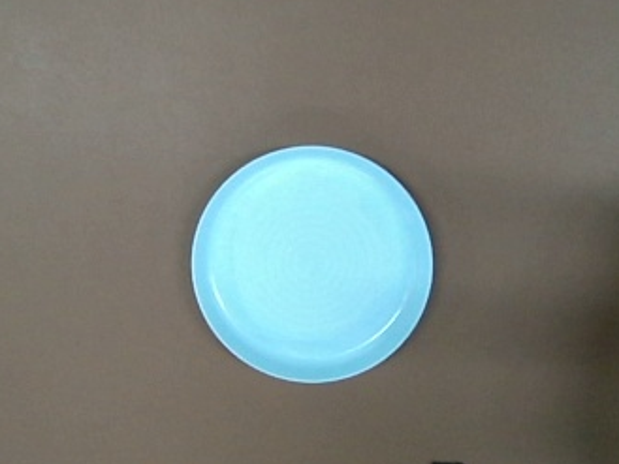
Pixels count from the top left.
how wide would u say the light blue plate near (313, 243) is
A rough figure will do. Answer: roughly 19 cm
